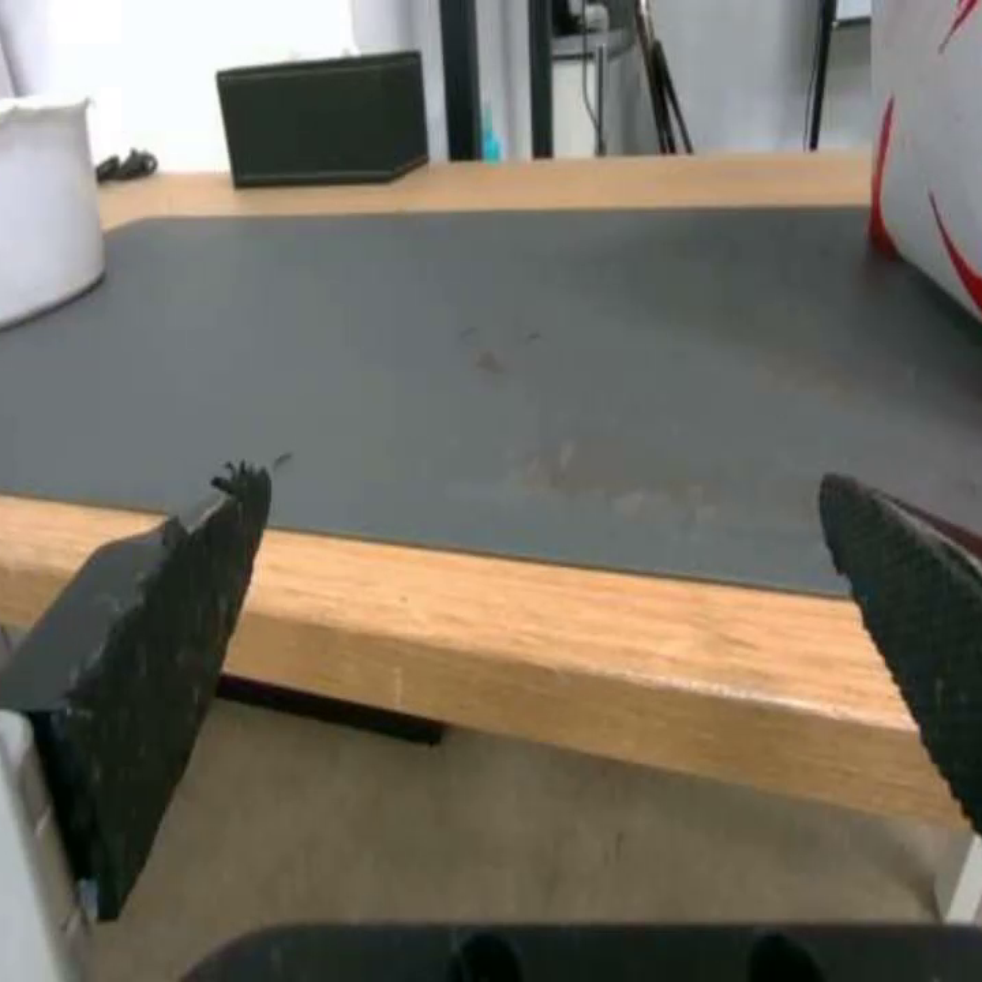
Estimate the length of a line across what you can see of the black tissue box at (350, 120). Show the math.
Real size ≈ 22.4 cm
Edge pixels: (226, 132), (424, 114)
Size in pixels = √((424 − 226)² + (132 − 114)²) = 199 px
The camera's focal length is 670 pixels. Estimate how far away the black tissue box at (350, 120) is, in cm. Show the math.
Depth = focal length × real size / size in pixels = 670 × 22.4 / 199 = 75.4 cm
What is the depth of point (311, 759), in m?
1.202
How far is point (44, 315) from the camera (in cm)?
44.4
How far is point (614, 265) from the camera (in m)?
0.421
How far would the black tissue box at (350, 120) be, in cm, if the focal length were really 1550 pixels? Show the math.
Depth = focal length × real size / size in pixels = 1550 × 22.4 / 199 = 174.5 cm
